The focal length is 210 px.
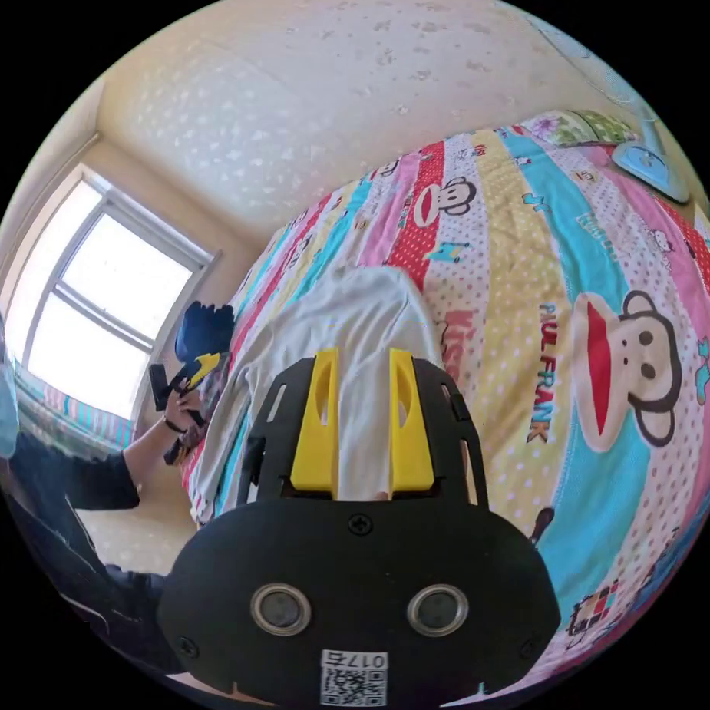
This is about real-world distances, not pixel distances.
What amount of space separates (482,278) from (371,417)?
289 millimetres

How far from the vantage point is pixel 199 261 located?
1.666 meters

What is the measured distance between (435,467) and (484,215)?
0.524 metres

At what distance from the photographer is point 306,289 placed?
672 millimetres

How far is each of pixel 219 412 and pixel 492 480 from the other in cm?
75.3

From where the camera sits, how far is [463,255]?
0.353 metres

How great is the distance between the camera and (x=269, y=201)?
131.9 centimetres

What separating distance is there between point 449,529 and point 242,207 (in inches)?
83.66

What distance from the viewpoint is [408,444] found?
0.227ft

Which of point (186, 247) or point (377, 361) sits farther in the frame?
point (186, 247)

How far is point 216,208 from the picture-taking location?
146.3cm

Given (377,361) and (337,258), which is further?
(337,258)

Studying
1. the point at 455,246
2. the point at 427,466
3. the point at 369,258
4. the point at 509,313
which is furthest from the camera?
the point at 369,258

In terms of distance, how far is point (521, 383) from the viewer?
0.684 ft

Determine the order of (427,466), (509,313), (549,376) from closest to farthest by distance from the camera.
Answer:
(427,466), (549,376), (509,313)

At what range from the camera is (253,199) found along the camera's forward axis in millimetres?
1327

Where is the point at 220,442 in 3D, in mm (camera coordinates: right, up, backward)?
(-450, -288, -600)

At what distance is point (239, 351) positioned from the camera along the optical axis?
2.642 ft

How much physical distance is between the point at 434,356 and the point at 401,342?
65mm

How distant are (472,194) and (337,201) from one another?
0.806 metres

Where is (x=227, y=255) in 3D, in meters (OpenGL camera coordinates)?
(-1.226, 0.959, -1.731)

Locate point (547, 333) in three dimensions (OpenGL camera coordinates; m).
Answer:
(0.247, 0.029, -0.208)

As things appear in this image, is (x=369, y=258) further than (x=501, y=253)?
Yes
